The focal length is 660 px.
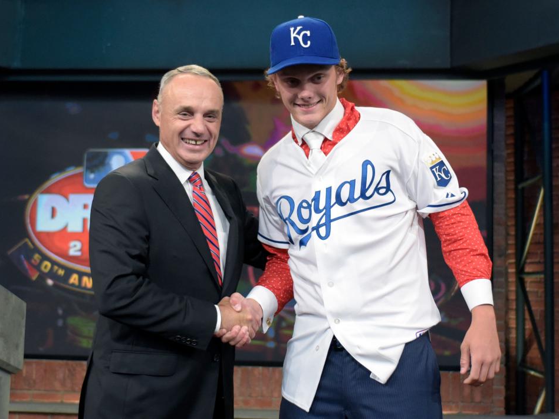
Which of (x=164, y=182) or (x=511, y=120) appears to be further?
(x=511, y=120)

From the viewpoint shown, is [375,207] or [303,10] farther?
[303,10]

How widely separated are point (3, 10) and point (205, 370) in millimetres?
3844

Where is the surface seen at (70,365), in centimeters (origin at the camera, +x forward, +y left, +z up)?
(512, 161, -120)

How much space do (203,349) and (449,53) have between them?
355 cm

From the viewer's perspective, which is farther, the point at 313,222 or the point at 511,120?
the point at 511,120

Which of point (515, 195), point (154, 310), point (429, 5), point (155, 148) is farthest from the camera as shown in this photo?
point (515, 195)

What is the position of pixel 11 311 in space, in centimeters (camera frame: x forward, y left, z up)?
(204, 82, -31)

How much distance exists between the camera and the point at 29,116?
522 cm

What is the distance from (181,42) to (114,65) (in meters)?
0.53

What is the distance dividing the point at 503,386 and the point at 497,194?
1454mm

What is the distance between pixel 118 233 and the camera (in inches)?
78.6

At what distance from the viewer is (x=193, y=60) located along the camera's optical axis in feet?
16.1

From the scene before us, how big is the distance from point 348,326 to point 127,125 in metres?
3.63

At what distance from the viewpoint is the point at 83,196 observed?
5.16 metres

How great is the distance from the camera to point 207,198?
2295 mm

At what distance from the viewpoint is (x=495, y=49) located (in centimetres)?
456

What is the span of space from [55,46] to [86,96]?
429 millimetres

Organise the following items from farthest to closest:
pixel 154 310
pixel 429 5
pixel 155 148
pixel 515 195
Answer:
pixel 515 195 > pixel 429 5 > pixel 155 148 > pixel 154 310

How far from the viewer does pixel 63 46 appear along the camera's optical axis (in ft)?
16.3

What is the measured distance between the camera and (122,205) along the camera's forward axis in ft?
6.66

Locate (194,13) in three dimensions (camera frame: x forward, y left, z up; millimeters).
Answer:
(4884, 622, 1442)

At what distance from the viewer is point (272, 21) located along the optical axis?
15.9ft
